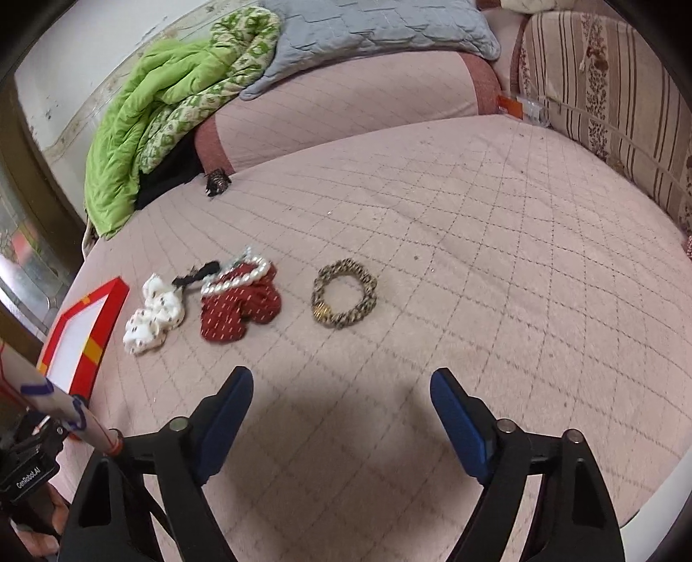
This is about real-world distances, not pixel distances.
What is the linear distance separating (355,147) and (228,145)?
1.076 ft

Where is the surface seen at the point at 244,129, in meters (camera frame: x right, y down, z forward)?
(-0.229, -0.400, 0.501)

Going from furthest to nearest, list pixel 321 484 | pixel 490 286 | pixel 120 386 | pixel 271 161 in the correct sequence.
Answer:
pixel 271 161 → pixel 120 386 → pixel 490 286 → pixel 321 484

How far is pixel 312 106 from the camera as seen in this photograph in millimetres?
477

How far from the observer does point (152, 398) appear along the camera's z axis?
0.187 m

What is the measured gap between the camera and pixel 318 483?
12.3 centimetres

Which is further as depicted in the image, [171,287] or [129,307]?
[129,307]

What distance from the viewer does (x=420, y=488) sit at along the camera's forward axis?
10.9 cm

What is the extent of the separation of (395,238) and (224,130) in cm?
54.9

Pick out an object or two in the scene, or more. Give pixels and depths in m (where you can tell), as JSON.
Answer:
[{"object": "leopard-print bracelet", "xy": [344, 293]}, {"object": "white scrunchie", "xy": [154, 314], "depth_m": 0.224}, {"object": "black hair tie", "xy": [197, 273]}, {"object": "red dotted scrunchie", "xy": [240, 309], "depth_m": 0.201}, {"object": "pearl bracelet", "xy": [237, 277]}]

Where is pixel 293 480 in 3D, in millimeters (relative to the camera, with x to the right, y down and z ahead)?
(-28, 105, 127)

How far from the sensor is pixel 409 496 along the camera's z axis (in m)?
0.108

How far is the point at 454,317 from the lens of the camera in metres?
0.174

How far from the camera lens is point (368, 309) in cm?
19.3

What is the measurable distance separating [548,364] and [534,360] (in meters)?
0.011

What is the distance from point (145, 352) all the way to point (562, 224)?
465mm

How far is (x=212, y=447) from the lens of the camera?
0.222 ft

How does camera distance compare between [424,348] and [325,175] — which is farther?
[325,175]
